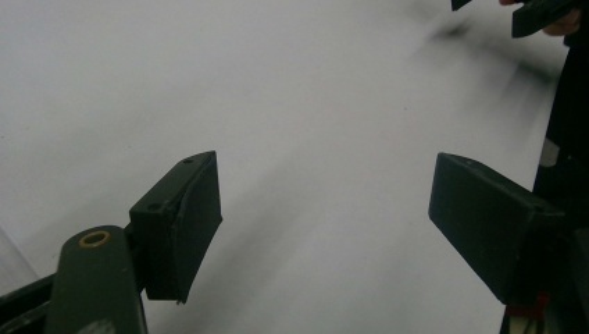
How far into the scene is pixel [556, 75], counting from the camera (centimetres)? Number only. 34.7
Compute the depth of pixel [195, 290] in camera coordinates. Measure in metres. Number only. 0.132
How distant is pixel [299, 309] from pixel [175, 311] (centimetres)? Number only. 5.5
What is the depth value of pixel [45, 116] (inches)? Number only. 6.0
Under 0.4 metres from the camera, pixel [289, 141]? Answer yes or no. yes
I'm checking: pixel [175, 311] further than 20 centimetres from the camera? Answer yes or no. no
